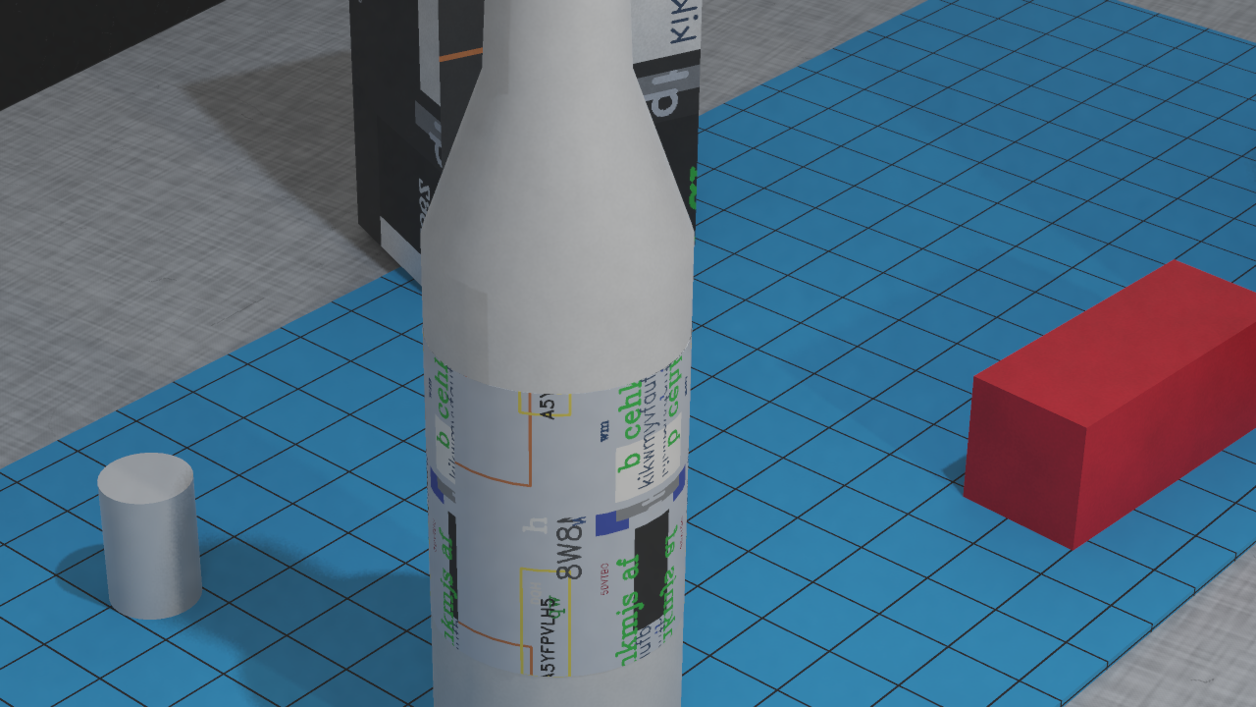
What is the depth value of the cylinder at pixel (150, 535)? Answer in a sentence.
As far as I can tell, the cylinder at pixel (150, 535) is 697 millimetres from the camera.

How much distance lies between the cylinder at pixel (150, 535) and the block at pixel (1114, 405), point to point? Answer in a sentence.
The direct distance between the cylinder at pixel (150, 535) and the block at pixel (1114, 405) works out to 256 millimetres.

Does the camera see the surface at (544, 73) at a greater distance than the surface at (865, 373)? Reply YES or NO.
NO

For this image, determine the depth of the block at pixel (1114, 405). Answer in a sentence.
The distance between the lens and the block at pixel (1114, 405) is 733 millimetres.

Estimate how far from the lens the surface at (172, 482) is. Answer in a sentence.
In this image, the depth of the surface at (172, 482) is roughly 700 millimetres.

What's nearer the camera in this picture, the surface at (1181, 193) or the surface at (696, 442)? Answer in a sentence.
Of the two, the surface at (1181, 193) and the surface at (696, 442), the one nearest the camera is the surface at (696, 442).

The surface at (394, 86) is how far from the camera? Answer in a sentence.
The surface at (394, 86) lies at roughly 844 millimetres from the camera.

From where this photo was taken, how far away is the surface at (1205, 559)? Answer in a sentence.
The range from the camera to the surface at (1205, 559) is 740 millimetres.

